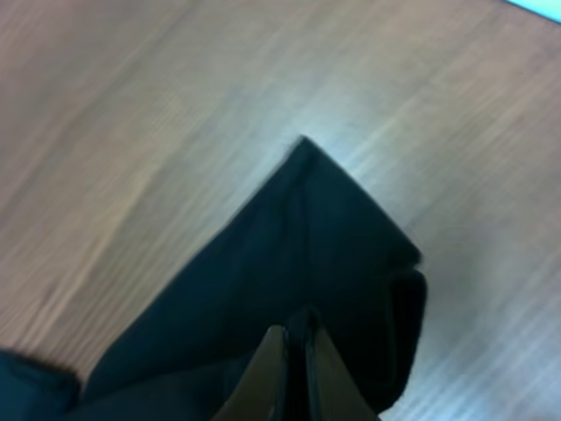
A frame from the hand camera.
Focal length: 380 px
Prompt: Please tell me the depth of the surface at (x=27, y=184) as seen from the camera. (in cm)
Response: about 39 centimeters

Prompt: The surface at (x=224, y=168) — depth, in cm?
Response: about 34 centimeters

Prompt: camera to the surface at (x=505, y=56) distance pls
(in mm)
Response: about 291 millimeters

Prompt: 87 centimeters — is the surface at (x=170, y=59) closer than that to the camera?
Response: yes

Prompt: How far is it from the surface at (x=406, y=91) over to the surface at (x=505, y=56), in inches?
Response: about 3 inches

